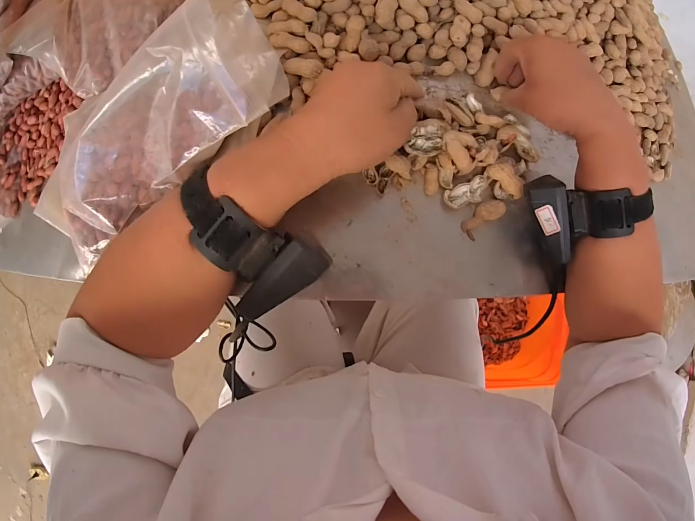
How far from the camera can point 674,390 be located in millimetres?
157

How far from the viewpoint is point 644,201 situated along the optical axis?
184 mm

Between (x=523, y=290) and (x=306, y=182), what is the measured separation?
0.667 feet

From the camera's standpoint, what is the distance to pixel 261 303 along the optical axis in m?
0.23

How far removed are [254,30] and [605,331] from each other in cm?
37.9

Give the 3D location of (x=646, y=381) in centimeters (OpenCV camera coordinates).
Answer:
(22.1, 9.9, 17.5)

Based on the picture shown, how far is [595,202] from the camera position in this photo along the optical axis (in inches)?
7.81

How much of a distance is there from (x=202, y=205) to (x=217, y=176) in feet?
0.06

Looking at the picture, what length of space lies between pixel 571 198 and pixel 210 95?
26.6 cm

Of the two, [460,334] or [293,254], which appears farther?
[460,334]

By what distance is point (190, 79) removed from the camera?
0.17 meters

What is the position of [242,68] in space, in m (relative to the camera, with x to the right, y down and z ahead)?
(-0.092, -0.157, 0.246)

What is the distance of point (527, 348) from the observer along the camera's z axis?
975 millimetres

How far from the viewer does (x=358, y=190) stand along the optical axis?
270 millimetres

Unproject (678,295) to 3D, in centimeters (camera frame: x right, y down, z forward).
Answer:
(165.9, 22.2, 113.4)

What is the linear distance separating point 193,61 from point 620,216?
0.993 ft

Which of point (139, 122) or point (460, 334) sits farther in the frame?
point (460, 334)

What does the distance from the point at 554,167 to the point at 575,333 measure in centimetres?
15.7

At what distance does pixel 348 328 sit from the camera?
1012mm

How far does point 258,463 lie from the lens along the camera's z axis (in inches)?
7.09
